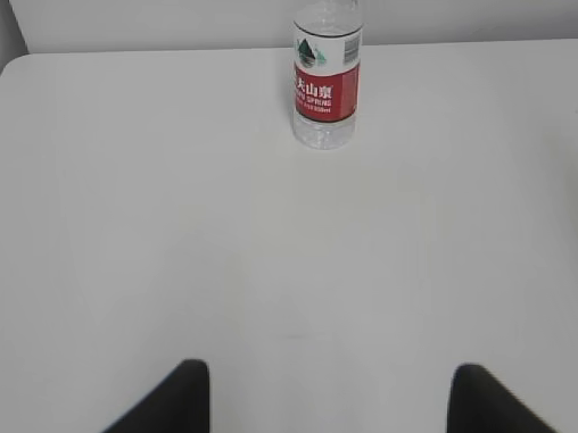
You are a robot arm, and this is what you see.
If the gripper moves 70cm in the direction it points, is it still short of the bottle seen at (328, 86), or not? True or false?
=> False.
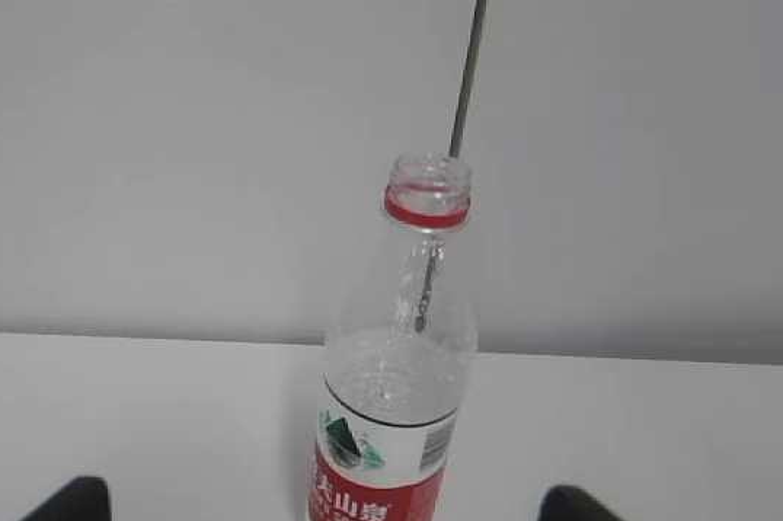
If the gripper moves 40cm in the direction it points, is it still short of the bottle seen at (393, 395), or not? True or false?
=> False.
